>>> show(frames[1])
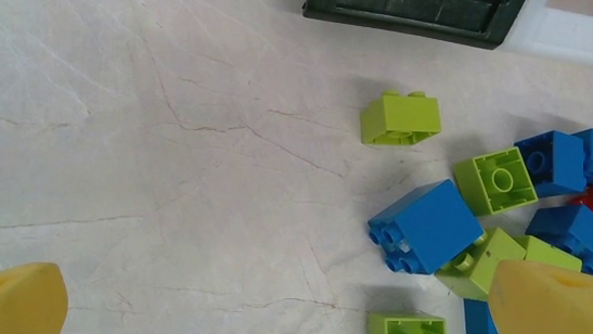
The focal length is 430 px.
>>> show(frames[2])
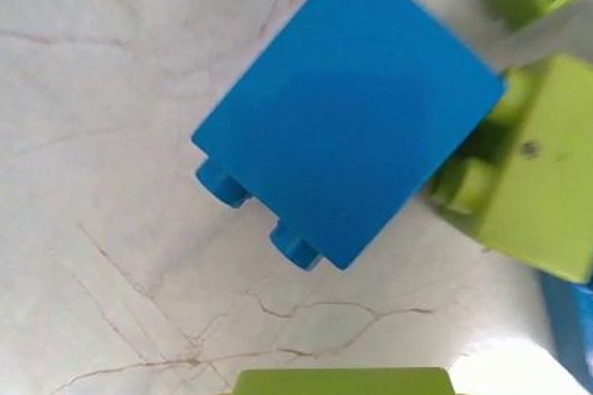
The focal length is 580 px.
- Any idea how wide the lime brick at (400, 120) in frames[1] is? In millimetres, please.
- Around 43 mm, I'd say.
